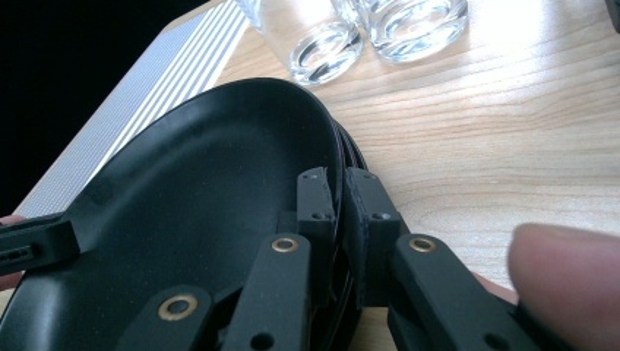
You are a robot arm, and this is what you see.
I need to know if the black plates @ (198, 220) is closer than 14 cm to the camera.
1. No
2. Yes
1
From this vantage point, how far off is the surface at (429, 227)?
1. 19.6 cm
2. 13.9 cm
2
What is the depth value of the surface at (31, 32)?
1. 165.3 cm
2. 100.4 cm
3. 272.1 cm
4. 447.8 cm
2
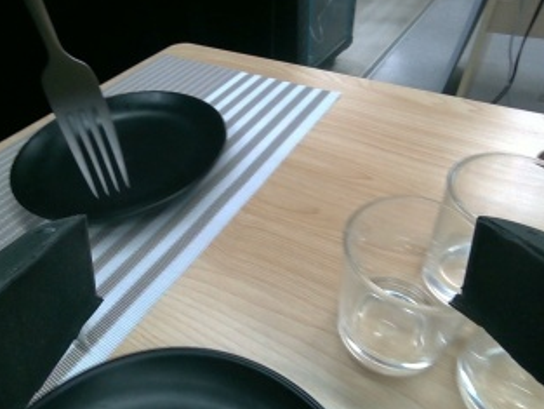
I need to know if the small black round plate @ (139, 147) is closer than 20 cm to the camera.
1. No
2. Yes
1
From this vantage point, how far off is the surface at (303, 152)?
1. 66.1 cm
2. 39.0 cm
2
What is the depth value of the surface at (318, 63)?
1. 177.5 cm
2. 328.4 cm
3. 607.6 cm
1
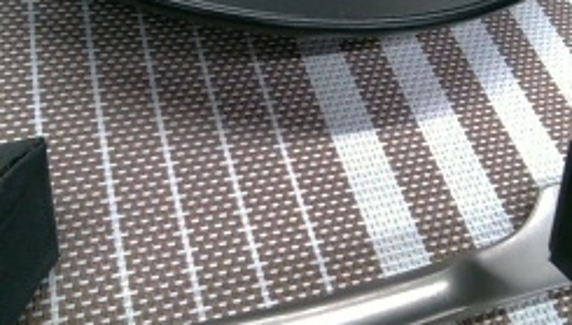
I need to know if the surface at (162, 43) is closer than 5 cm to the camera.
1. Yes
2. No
2
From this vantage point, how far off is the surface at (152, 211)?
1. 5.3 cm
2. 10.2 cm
2
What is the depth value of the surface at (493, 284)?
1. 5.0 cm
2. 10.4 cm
2
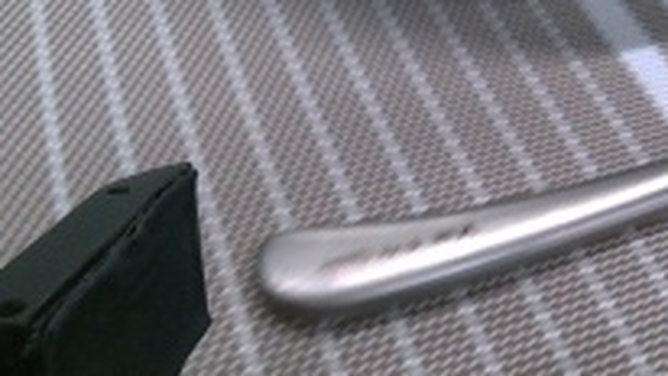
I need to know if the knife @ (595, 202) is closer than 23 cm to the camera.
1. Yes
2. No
1
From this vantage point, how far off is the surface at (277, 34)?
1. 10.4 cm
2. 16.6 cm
2
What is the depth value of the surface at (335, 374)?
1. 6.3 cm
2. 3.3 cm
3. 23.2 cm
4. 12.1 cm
4
